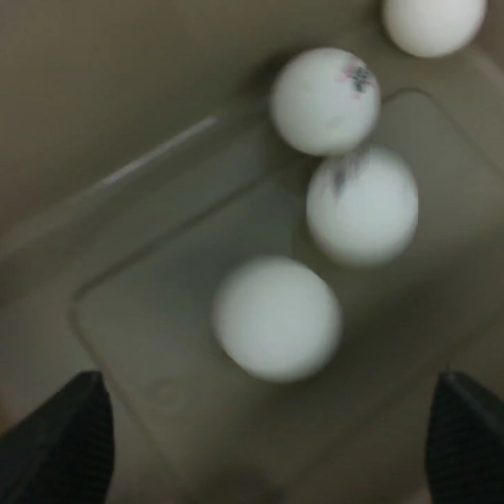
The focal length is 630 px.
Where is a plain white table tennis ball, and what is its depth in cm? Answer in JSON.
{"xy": [325, 95], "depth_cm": 22.7}
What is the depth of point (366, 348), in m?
0.23
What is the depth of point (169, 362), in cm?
22.6
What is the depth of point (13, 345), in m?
0.23
